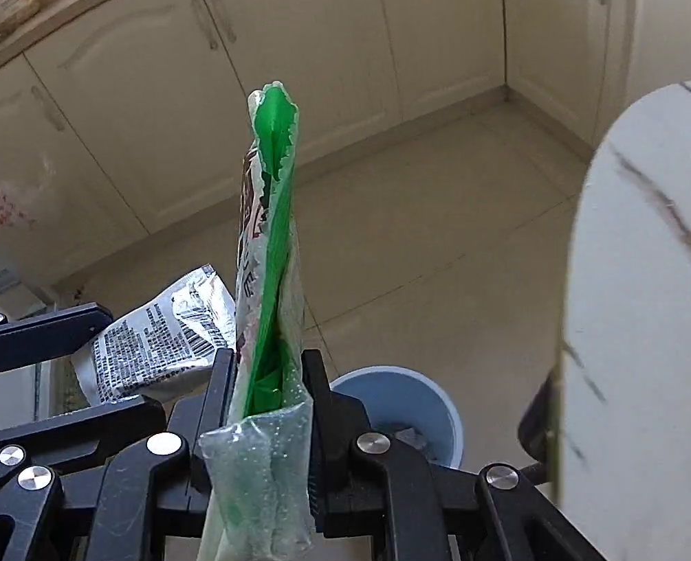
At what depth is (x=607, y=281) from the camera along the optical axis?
0.16 metres

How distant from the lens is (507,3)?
0.99 m

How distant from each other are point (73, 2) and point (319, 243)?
859 millimetres

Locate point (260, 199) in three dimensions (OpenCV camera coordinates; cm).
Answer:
(-2.0, -2.0, 10.0)

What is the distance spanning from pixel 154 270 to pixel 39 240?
356 millimetres

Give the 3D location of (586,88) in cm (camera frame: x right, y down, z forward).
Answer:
(68.7, -49.4, 93.9)

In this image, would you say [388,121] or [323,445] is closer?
[323,445]

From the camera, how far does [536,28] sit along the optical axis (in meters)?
0.96

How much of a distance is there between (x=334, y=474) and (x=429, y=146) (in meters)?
1.32

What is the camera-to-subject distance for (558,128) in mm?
1172

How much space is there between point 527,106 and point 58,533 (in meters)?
1.52

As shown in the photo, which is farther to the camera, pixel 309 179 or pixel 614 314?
pixel 309 179

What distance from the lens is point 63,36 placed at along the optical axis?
24.78 inches

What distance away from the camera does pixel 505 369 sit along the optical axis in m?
0.87

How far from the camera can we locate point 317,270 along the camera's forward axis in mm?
1091

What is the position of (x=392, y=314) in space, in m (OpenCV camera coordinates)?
(0.112, 0.078, 0.987)

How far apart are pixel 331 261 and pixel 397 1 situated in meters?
0.71

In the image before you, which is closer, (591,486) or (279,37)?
(591,486)

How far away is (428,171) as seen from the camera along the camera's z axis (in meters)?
1.23

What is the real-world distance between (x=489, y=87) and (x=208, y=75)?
0.90m

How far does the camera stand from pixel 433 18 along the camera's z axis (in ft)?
3.23

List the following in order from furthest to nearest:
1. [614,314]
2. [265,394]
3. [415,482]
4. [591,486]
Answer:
[614,314]
[591,486]
[265,394]
[415,482]

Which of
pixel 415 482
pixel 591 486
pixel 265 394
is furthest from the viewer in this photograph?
pixel 591 486
